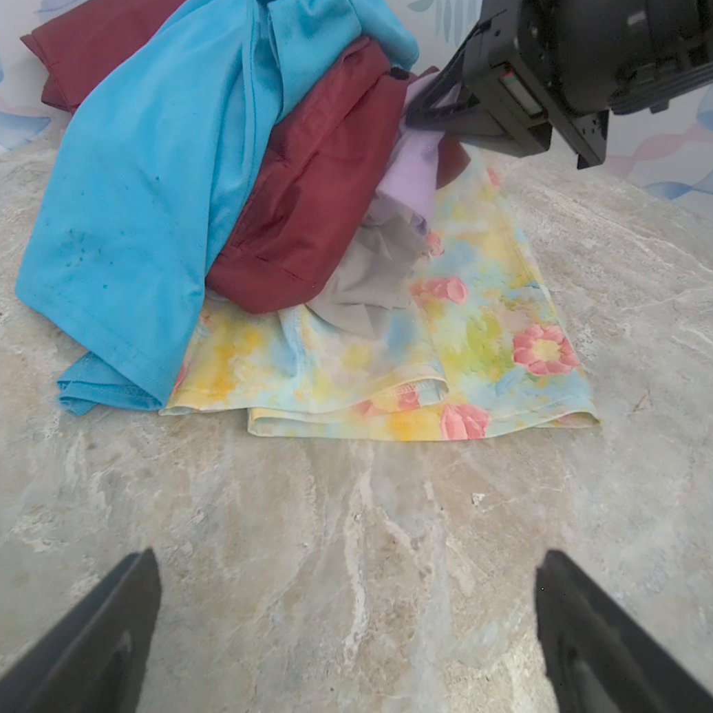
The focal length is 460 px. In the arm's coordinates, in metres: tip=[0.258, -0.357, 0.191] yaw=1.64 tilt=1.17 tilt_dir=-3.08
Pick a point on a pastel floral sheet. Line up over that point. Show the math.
Pastel floral sheet: pixel (482, 345)
Spot straight below the gripper: (331, 669)
Error right in the picture ≈ 0.112 m
Error up in the picture ≈ 0.183 m
Picture right, in the arm's axes = (cos(yaw), sin(yaw)) = (cos(1.64), sin(1.64)) = (-0.069, 0.998)
Picture up, in the arm's axes = (-sin(yaw), cos(yaw)) = (-0.998, -0.069)
Move = error right · picture right + error up · picture up = 0.112 · (-0.069, 0.998) + 0.183 · (-0.998, -0.069) = (-0.190, 0.099) m
Target = tip + move = (0.258, -0.357) + (-0.190, 0.099) = (0.068, -0.258) m
Length of the move = √((-0.190)² + 0.099²) = 0.214 m
Lined up already (within 0.02 m)? 0.214 ≥ 0.02, so no
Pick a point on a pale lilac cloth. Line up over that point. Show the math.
Pale lilac cloth: pixel (410, 173)
Spot straight below the gripper: (331, 669)
Error right in the picture ≈ 0.046 m
Error up in the picture ≈ 0.225 m
Picture right, in the arm's axes = (cos(yaw), sin(yaw)) = (cos(1.64), sin(1.64)) = (-0.069, 0.998)
Picture up, in the arm's axes = (-sin(yaw), cos(yaw)) = (-0.998, -0.069)
Move = error right · picture right + error up · picture up = 0.046 · (-0.069, 0.998) + 0.225 · (-0.998, -0.069) = (-0.228, 0.030) m
Target = tip + move = (0.258, -0.357) + (-0.228, 0.030) = (0.030, -0.327) m
Length of the move = √((-0.228)² + 0.030²) = 0.230 m
Lined up already (within 0.02 m)? 0.230 ≥ 0.02, so no
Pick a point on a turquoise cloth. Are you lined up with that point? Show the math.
Turquoise cloth: pixel (154, 173)
Spot straight below the gripper: (331, 669)
Error right in the picture ≈ -0.124 m
Error up in the picture ≈ 0.249 m
Picture right, in the arm's axes = (cos(yaw), sin(yaw)) = (cos(1.64), sin(1.64)) = (-0.069, 0.998)
Picture up, in the arm's axes = (-sin(yaw), cos(yaw)) = (-0.998, -0.069)
Move = error right · picture right + error up · picture up = -0.124 · (-0.069, 0.998) + 0.249 · (-0.998, -0.069) = (-0.240, -0.141) m
Target = tip + move = (0.258, -0.357) + (-0.240, -0.141) = (0.018, -0.498) m
Length of the move = √((-0.240)² + (-0.141)²) = 0.278 m
Lined up (within 0.02 m)? 0.278 ≥ 0.02, so no
